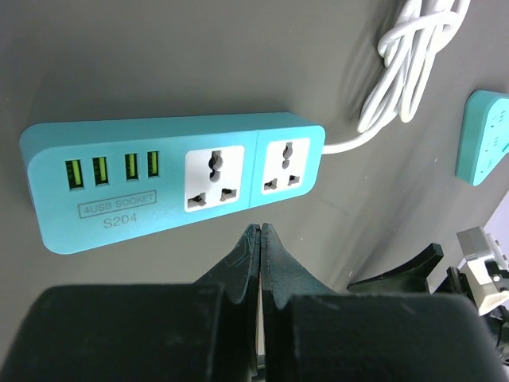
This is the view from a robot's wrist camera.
Q1. How far does the teal power strip extend at its longest?
(A) 1.7 cm (B) 3.6 cm (C) 7.6 cm (D) 16.1 cm
A1. (D)

Q2. What's the teal power strip's width?
(A) 9.0 cm (B) 14.2 cm (C) 5.7 cm
A2. (C)

